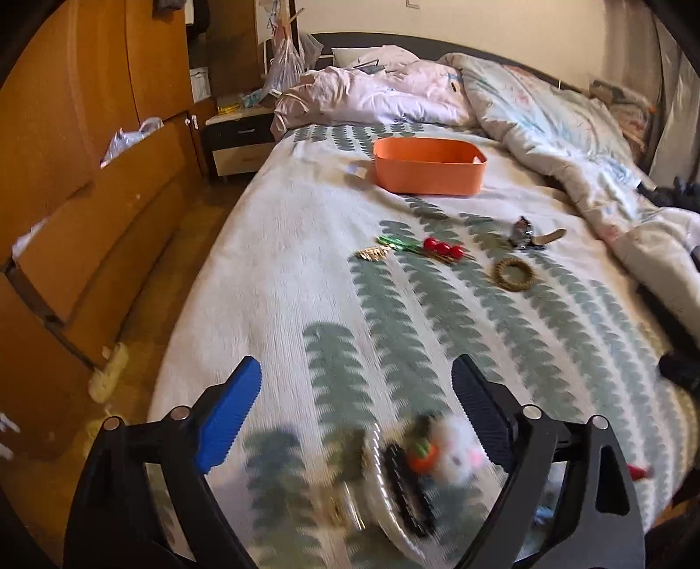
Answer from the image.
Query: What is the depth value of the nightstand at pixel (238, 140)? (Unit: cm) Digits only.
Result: 122.6
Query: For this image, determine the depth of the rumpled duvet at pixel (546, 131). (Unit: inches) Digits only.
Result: 31.3
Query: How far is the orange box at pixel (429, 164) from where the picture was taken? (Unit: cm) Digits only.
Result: 38.0
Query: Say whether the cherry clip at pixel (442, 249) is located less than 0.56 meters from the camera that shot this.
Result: yes
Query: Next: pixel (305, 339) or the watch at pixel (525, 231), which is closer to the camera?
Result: pixel (305, 339)
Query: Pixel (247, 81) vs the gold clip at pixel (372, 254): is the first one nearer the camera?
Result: no
